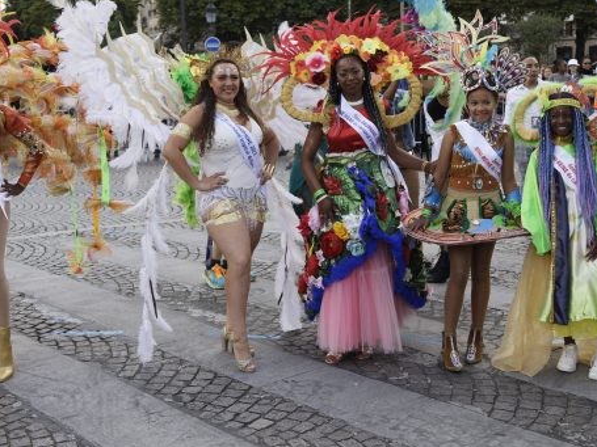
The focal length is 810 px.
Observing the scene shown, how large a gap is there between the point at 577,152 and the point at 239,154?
1.94 m

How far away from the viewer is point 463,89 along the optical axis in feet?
17.1

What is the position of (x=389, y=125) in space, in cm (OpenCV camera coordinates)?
(56, -62, 507)

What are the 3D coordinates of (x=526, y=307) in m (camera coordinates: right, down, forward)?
(1.31, 0.47, 4.82)

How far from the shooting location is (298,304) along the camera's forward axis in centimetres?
546

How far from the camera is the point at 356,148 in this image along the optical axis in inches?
195

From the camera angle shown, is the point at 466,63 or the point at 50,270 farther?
the point at 50,270

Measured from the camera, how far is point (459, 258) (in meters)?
4.82

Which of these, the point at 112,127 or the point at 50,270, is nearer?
the point at 112,127

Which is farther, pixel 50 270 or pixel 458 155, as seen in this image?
pixel 50 270

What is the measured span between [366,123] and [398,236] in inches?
27.8

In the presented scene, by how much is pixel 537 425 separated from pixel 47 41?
12.1 feet

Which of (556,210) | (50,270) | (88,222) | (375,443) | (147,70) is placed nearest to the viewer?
(375,443)

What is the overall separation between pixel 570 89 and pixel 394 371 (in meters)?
1.91

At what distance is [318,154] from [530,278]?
1.46 metres

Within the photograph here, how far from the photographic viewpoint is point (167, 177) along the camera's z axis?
5.37 meters

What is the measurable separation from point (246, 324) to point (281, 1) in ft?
104

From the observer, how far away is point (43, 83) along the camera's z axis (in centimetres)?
495

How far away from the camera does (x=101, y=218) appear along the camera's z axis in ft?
34.2

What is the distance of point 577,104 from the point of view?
180 inches

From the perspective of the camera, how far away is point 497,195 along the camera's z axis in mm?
4856

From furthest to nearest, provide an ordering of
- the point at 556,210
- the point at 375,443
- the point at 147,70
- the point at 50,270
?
the point at 50,270 > the point at 147,70 > the point at 556,210 > the point at 375,443

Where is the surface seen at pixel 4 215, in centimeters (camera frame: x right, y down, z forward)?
(-172, -5, 465)
